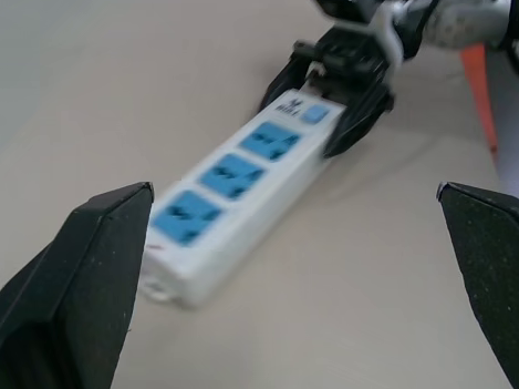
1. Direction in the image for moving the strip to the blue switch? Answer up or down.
up
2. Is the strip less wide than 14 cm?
yes
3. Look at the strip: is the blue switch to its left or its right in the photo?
right
